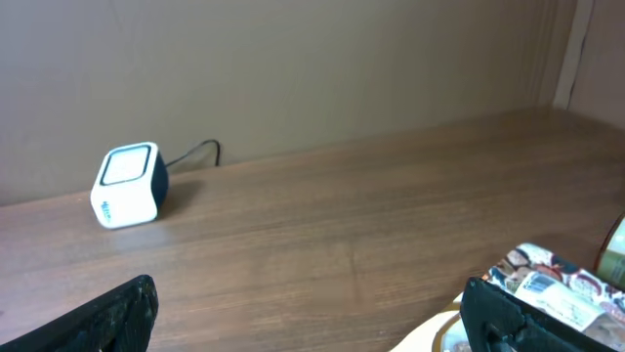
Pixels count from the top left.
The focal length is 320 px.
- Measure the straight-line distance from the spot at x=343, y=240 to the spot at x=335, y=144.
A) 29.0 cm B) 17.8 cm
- A) 29.0 cm
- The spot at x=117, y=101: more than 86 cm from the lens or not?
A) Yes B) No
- B) No
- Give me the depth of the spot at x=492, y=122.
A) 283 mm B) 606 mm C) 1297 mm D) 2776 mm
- B) 606 mm
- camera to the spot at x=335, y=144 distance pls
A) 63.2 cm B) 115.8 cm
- A) 63.2 cm
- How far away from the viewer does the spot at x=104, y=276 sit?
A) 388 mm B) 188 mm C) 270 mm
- A) 388 mm
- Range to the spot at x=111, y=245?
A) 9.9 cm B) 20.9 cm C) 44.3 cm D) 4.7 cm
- C) 44.3 cm
